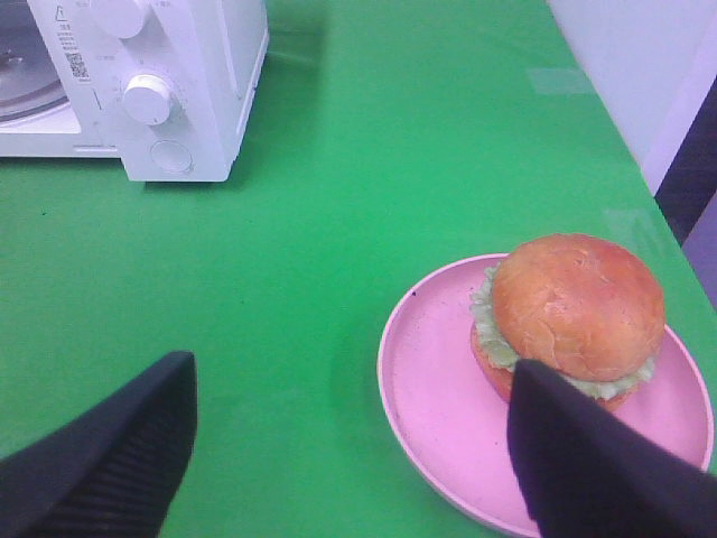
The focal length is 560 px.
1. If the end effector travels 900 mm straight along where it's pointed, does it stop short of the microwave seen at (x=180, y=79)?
No
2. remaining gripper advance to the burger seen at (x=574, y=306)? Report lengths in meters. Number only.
0.181
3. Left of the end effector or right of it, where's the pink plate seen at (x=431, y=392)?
right
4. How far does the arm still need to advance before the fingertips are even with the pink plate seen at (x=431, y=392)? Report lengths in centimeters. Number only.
22.0
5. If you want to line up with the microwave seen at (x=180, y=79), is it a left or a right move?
left
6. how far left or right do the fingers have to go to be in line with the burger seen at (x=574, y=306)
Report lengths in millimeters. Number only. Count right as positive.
+125
